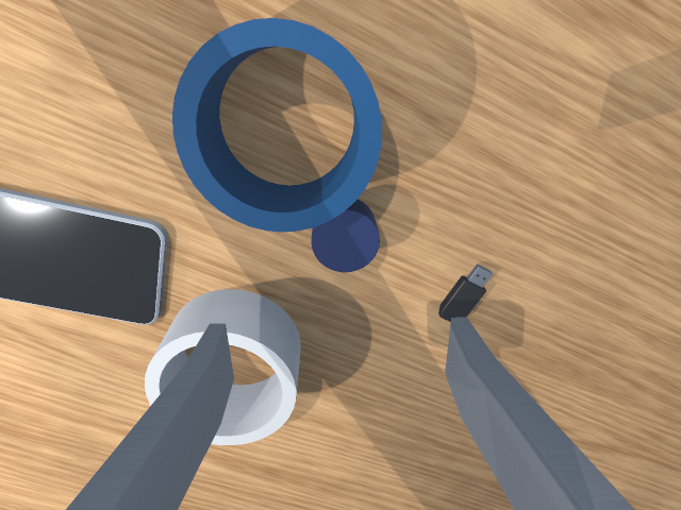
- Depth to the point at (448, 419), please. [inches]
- 13.8 inches
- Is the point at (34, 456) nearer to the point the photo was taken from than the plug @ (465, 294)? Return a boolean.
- false
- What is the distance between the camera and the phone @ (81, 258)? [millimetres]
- 270 millimetres
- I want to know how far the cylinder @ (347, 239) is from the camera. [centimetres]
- 25.1 centimetres
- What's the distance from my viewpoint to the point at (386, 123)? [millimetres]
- 247 millimetres
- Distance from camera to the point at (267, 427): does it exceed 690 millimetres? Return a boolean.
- false
